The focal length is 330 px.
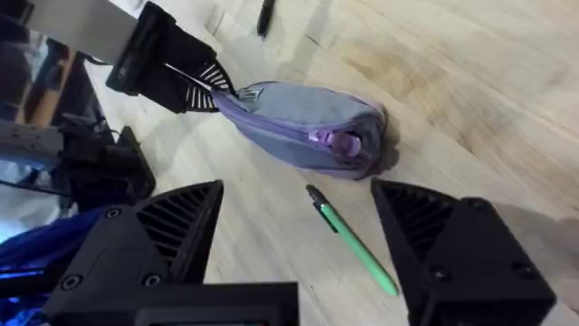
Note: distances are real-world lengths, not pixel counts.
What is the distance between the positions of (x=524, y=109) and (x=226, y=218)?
38.2 centimetres

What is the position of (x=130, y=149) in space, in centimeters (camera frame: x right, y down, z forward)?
(-33.5, -1.8, 68.1)

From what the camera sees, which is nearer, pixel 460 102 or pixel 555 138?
pixel 555 138

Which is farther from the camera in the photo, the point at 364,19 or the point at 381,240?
the point at 364,19

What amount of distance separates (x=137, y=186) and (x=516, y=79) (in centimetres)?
64.1

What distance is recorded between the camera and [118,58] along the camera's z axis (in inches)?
13.66

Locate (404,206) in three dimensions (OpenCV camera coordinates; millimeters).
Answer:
(51, 22, 151)

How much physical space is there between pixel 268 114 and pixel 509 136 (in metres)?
0.210

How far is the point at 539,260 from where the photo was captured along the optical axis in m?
0.245

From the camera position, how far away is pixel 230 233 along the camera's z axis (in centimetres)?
47.8

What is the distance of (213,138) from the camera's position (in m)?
0.533

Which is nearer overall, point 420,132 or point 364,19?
point 420,132

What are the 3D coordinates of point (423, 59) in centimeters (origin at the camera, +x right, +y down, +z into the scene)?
(12.7, -9.6, 32.1)

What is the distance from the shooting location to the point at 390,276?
0.318 metres

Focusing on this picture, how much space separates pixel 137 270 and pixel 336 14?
0.369m

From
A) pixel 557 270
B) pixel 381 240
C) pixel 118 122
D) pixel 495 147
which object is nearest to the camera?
pixel 557 270

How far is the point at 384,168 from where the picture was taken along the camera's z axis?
1.098 ft

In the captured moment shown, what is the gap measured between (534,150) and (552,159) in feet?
0.043

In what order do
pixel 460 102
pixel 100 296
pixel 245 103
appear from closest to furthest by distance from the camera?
pixel 100 296 → pixel 460 102 → pixel 245 103

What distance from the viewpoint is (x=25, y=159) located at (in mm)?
533

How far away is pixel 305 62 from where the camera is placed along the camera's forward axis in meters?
0.421

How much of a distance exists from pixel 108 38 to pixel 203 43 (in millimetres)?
95

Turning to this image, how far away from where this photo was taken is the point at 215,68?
0.390 metres
